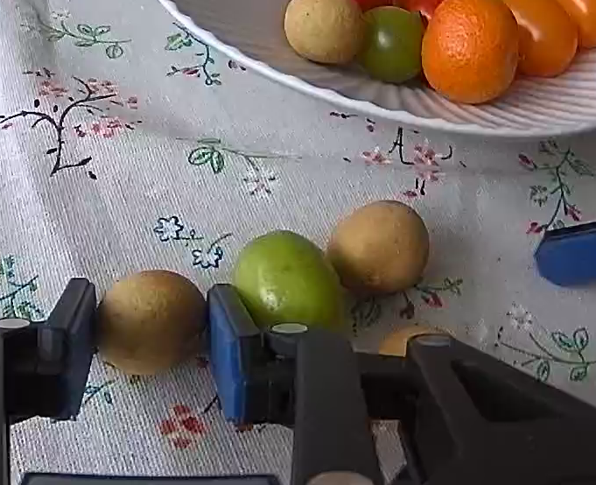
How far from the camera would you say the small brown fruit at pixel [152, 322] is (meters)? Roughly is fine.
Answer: 0.14
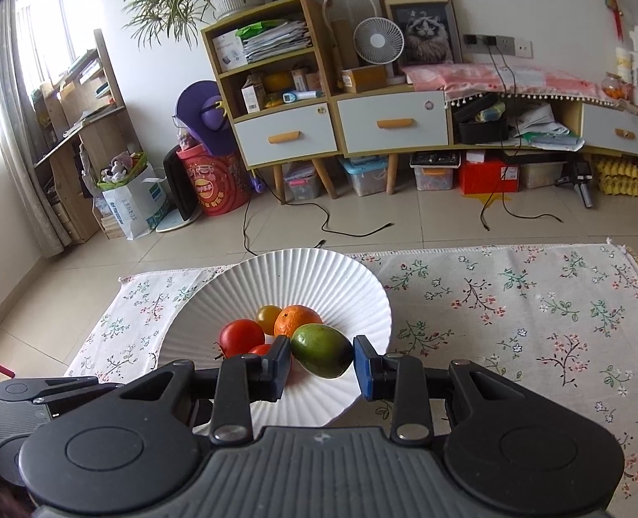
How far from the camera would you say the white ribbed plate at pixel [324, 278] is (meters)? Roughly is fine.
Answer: 0.29
